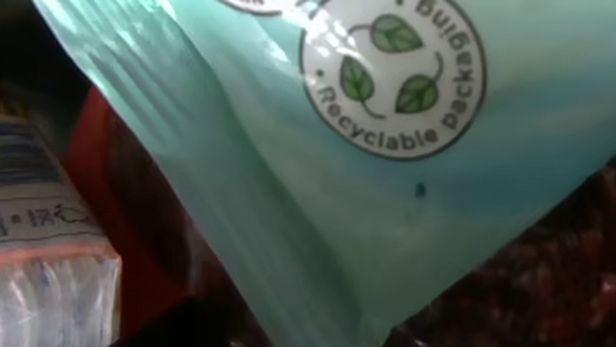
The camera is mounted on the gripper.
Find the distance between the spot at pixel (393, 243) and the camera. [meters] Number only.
0.049
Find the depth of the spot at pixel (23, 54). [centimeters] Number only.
11.4
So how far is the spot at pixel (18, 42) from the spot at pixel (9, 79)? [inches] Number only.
0.3
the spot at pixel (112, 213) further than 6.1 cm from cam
yes
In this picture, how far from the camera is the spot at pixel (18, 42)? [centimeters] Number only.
11.3
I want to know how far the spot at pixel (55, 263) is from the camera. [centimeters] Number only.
7.9
